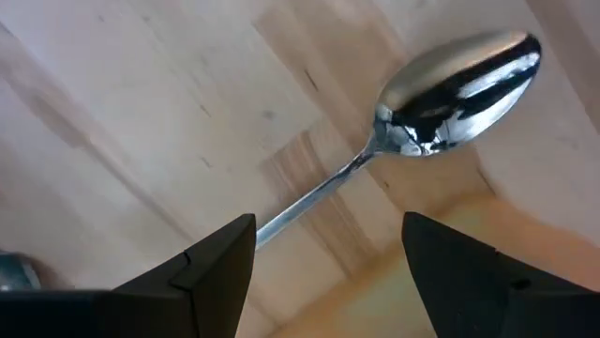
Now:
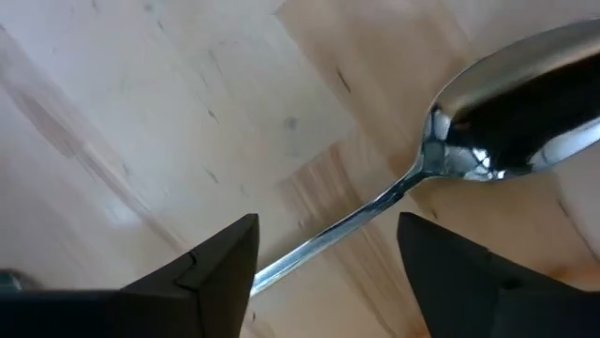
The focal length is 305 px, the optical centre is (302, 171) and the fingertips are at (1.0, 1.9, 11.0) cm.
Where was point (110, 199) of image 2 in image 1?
[112, 184]
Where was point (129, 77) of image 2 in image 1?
[130, 78]
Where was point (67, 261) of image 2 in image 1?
[71, 243]
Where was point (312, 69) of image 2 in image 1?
[285, 70]
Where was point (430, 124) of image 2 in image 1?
[378, 112]
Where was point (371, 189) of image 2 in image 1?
[335, 165]
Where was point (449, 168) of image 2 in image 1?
[395, 147]
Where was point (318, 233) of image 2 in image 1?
[294, 202]
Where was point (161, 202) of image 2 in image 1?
[158, 184]
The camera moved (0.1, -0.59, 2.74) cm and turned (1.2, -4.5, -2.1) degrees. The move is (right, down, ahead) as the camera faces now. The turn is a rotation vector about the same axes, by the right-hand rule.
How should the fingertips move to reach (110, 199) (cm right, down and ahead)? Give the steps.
Same point in image 1: (112, 184)
Lens distortion: small
Corrected for the turn = (112, 184) rotated by (-1.2, 4.5, 2.1) degrees = (143, 183)
Parallax in x = 143 - 110 = 33 px
Pixels from centre = 143 - 302 = -159 px
Depth = (focal length * move right - pixels from centre * move ahead) / parallax = (305 * 0.1 - (-159) * 2.74) / 33 = (30.5 - (-435.66)) / 33 = 466.16 / 33 = 14.1 cm
Right of the camera = (x - centre x) * depth / focal length = (110 - 302) * 14.1 / 305 = -8.9 cm
Down from the camera = (y - centre y) * depth / focal length = (199 - 171) * 14.1 / 305 = 1.3 cm
Offset = (right, down, depth) - fingertips = (-8.9, 1.3, 14.1) - (1.0, 1.9, 11.0) = (-9.9, -0.6, 3.1) cm
Is that point where the fingertips would close? no
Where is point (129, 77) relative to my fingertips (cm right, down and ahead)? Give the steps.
Same point in image 1: (130, 78)
Lens distortion: small
Corrected for the turn = (130, 78) rotated by (-1.2, 4.5, 2.1) degrees = (164, 83)
Parallax in x = 164 - 129 = 35 px
Pixels from centre = 164 - 302 = -138 px
Depth = (focal length * move right - pixels from centre * move ahead) / parallax = (305 * 0.1 - (-138) * 2.74) / 35 = (30.5 - (-378.12)) / 35 = 408.62 / 35 = 11.7 cm
Right of the camera = (x - centre x) * depth / focal length = (129 - 302) * 11.7 / 305 = -6.6 cm
Down from the camera = (y - centre y) * depth / focal length = (77 - 171) * 11.7 / 305 = -3.6 cm
Offset = (right, down, depth) - fingertips = (-6.6, -3.6, 11.7) - (1.0, 1.9, 11.0) = (-7.6, -5.5, 0.7) cm
Is that point where the fingertips would close? no
